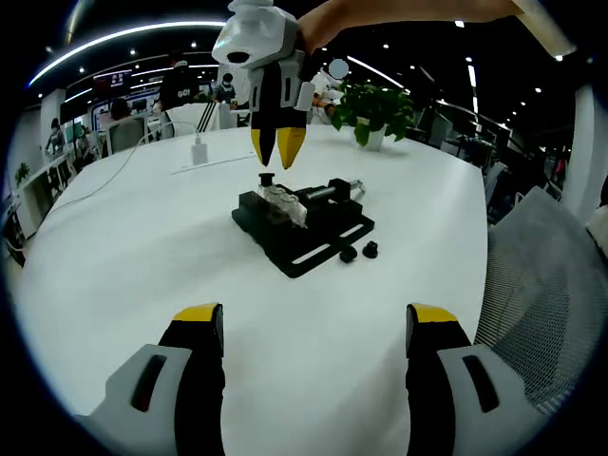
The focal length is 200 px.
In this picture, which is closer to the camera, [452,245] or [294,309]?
[294,309]

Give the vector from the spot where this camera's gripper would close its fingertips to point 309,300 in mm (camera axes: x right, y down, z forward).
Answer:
(-6, 10, 51)

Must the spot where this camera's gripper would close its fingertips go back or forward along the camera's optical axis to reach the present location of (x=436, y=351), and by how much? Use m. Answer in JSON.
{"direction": "back", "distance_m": 0.056}

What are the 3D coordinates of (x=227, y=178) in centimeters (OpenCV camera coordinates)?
(-17.0, -8.8, 37.4)

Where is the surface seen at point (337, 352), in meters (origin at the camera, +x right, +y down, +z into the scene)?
(0.019, 0.098, 0.127)

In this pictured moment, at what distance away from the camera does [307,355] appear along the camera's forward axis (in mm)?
123

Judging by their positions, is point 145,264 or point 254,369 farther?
point 145,264

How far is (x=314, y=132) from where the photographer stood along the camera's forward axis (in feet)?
3.285

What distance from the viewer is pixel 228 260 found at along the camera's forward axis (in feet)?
0.632

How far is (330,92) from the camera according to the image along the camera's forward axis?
1.458m

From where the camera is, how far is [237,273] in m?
0.182

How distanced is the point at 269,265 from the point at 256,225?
0.043 m

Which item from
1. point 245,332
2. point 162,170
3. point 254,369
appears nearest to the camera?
point 254,369

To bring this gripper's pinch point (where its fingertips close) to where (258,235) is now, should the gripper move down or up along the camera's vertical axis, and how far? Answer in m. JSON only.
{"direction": "up", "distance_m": 0.045}

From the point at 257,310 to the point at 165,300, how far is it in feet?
0.291

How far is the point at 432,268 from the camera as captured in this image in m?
0.214

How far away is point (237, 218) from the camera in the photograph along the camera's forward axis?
0.245 metres

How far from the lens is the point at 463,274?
207 mm

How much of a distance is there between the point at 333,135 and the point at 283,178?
73.4 cm

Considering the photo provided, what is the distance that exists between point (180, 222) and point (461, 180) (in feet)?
3.077

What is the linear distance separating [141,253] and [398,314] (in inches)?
11.33

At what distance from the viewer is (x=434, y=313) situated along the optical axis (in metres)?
0.085

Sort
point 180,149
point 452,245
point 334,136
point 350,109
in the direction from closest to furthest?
point 452,245 → point 180,149 → point 350,109 → point 334,136

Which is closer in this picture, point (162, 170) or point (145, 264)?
point (145, 264)

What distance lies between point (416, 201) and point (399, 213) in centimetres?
9.1

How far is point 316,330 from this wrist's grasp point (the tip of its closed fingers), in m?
0.038

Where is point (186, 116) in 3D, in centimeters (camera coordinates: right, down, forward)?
(-68.5, -57.6, 83.4)
